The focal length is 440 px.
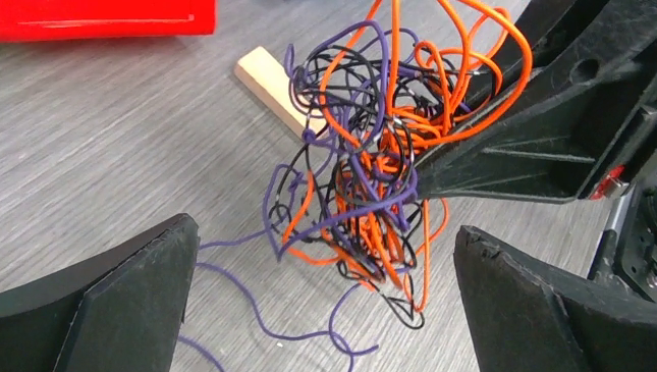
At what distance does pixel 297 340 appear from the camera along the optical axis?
0.26m

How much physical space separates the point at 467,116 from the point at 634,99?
5.8cm

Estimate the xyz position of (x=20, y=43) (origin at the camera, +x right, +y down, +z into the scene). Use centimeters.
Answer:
(-17.8, -8.3, 25.3)

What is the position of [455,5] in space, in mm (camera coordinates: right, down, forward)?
(129, -183, 441)

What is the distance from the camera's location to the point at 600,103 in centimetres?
16.7

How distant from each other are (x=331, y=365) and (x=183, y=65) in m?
0.21

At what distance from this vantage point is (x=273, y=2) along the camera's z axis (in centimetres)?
34.4

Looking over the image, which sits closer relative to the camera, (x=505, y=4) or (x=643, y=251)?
(x=643, y=251)

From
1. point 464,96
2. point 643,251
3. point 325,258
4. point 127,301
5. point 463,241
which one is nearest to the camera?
point 127,301

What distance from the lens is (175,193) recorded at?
0.26m

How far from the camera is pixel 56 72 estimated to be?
256mm

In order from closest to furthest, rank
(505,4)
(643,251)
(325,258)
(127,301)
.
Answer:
(127,301) → (325,258) → (643,251) → (505,4)

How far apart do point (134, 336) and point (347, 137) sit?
0.289 ft

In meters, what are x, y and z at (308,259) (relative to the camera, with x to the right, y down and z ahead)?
(-0.013, 0.046, 0.275)

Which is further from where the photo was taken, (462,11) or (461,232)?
(462,11)

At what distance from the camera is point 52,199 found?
0.757ft

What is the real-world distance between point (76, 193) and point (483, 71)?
0.21 meters

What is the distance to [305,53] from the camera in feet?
1.11

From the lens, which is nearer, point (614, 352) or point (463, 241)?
point (614, 352)

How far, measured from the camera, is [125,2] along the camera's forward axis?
9.68 inches

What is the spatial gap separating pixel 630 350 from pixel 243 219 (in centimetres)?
22.8

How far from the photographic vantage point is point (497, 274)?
10.9 cm

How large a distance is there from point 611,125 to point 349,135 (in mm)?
102
